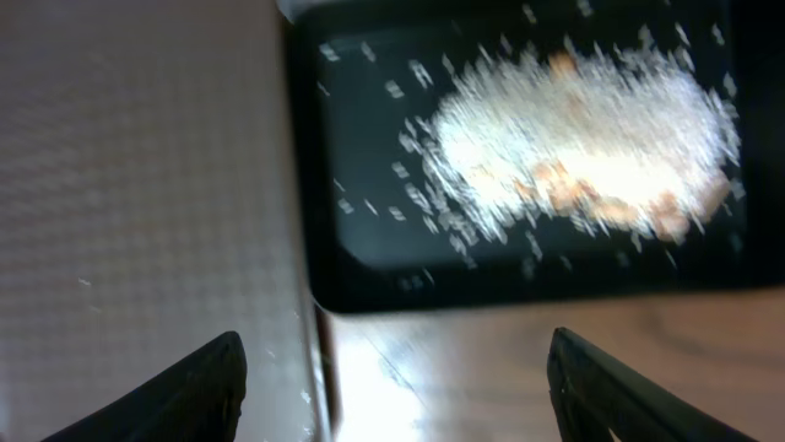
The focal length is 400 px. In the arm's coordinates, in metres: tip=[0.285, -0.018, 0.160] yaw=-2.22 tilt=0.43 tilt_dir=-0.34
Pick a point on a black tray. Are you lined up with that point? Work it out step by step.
Black tray: pixel (385, 265)
Spot straight below the gripper: (425, 267)
Gap right in the image ≈ -0.027 m
Gap up in the image ≈ 0.001 m
Image right, in the arm's axes = (cos(yaw), sin(yaw)) = (cos(-2.22), sin(-2.22)) = (-0.605, -0.797)
Image up, in the arm's axes = (-sin(yaw), cos(yaw)) = (0.797, -0.605)
Move = gap right × image right + gap up × image up = -0.027 × (-0.605, -0.797) + 0.001 × (0.797, -0.605) = (0.017, 0.021) m
New position = tip + move = (0.285, -0.018) + (0.017, 0.021) = (0.302, 0.003) m
Distance to move = √(0.017² + 0.021²) = 0.027 m
Lined up (within 0.02 m)? 0.027 ≥ 0.02, so no
